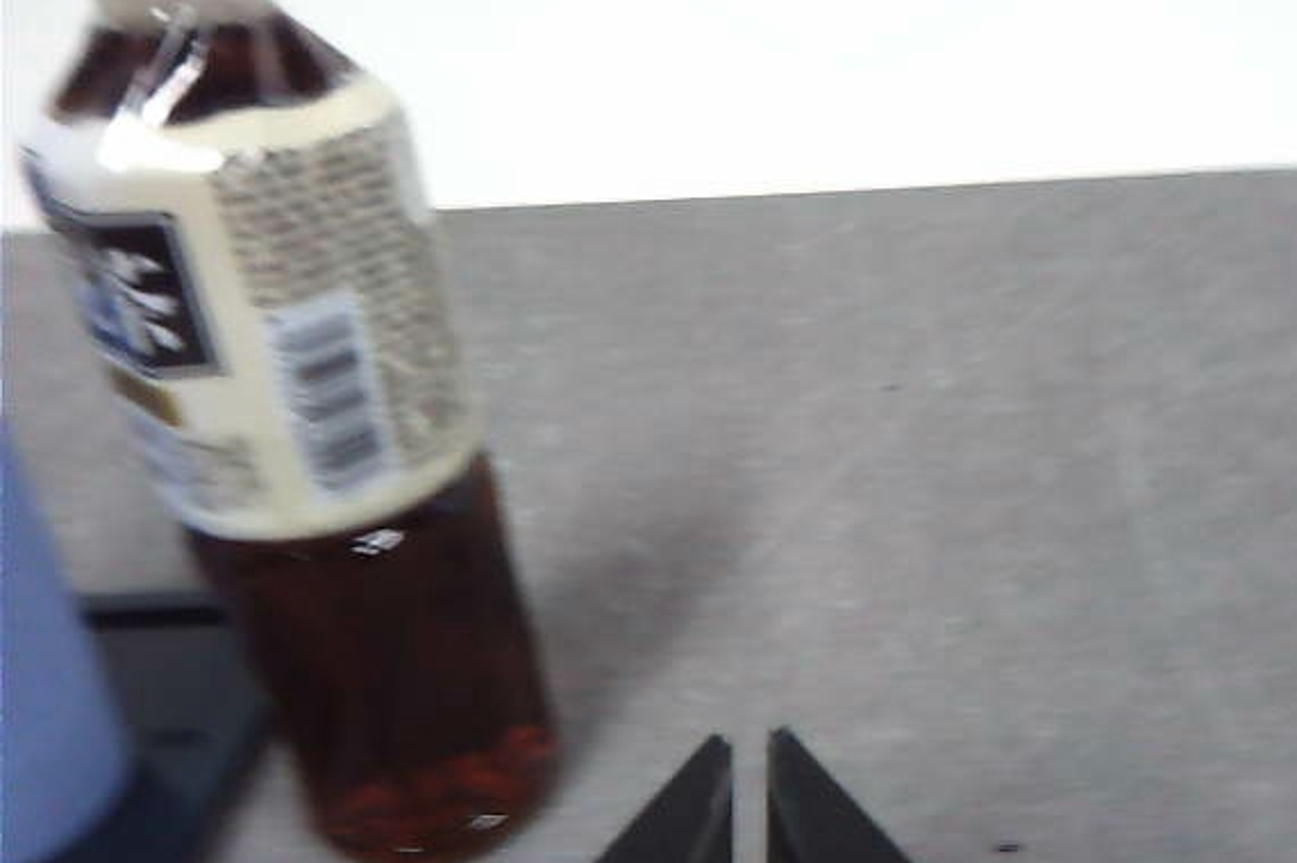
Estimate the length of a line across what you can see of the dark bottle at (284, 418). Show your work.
Real size ≈ 6.1 cm
Opposite edges: (150, 474), (459, 347)
Size in pixels = √((459 - 150)² + (474 - 347)²) = 334 px
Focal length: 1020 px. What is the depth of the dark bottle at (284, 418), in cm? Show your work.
Distance = focal length × real size / size in pixels = 1020 × 6.1 / 334 = 18.6 cm
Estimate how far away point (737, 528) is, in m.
0.367
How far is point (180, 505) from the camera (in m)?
0.196
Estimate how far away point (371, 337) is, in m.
0.186
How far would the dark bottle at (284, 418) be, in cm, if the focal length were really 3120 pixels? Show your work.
Distance = focal length × real size / size in pixels = 3120 × 6.1 / 334 = 57.0 cm
